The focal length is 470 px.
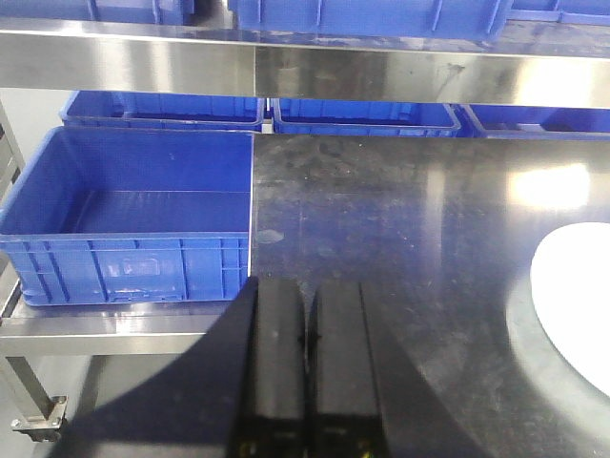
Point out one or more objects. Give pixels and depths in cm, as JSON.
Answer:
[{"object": "blue open crate", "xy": [133, 215], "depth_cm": 100.6}]

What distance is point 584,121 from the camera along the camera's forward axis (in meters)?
1.112

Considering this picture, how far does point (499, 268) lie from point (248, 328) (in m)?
0.351

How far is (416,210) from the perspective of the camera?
1.467 feet

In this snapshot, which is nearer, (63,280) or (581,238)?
(581,238)

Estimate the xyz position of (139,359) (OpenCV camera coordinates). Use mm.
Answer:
(-395, 391, 1205)

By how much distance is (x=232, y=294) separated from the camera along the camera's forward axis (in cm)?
83.2

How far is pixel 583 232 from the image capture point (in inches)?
16.60

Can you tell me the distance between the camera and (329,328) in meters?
0.096

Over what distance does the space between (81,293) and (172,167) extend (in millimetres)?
338

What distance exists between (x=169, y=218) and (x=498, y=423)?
2.683 feet

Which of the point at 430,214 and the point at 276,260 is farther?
the point at 430,214

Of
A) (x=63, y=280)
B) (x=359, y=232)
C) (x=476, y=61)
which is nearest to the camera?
(x=359, y=232)

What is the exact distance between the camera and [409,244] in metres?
0.410

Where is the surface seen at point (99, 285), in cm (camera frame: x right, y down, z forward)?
(-32.9, 13.5, 79.9)

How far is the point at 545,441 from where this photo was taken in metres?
0.284

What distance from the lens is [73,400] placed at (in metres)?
1.119

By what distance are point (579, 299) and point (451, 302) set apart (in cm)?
10.4
